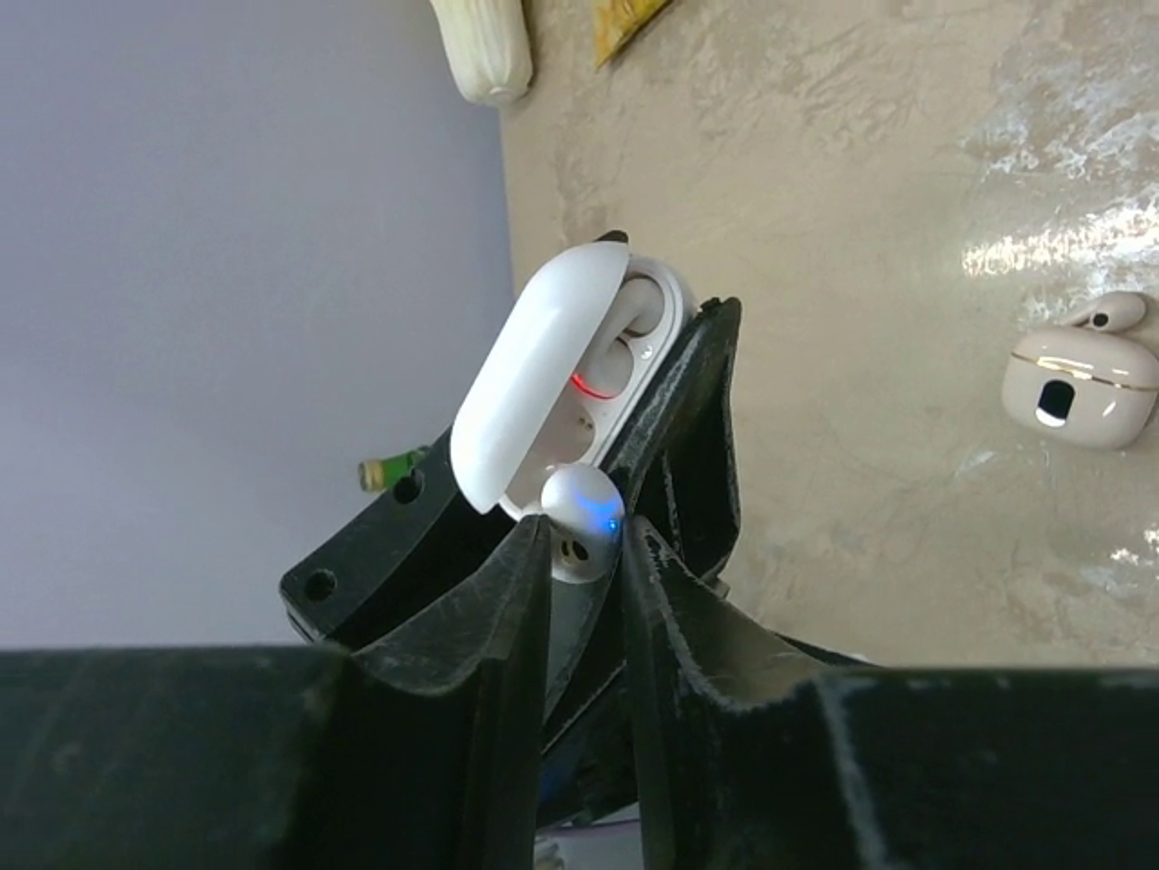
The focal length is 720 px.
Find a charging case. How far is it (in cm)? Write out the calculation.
Pixel: (1080, 388)
Edge pixels: (1068, 443), (1092, 333)
Size in the image = sqrt((1092 - 1068)**2 + (443 - 333)**2) = 113 px
Actual size ~ 4.4 cm
Depth = focal length * actual size / size in the image = 720 * 4.4 / 113 = 28.0 cm
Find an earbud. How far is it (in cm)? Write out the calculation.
Pixel: (582, 499)
Edge pixels: (582, 464), (582, 582)
Size in the image = 582 - 464 = 118 px
Actual size ~ 2.6 cm
Depth = focal length * actual size / size in the image = 720 * 2.6 / 118 = 15.9 cm
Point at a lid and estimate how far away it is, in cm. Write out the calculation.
Pixel: (565, 299)
Edge pixels: (460, 488), (598, 241)
Size in the image = sqrt((598 - 460)**2 + (488 - 241)**2) = 283 px
Actual size ~ 6.0 cm
Depth = focal length * actual size / size in the image = 720 * 6.0 / 283 = 15.3 cm
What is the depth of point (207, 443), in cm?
63.2
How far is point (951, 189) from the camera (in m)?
0.332
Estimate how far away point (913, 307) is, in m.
0.357
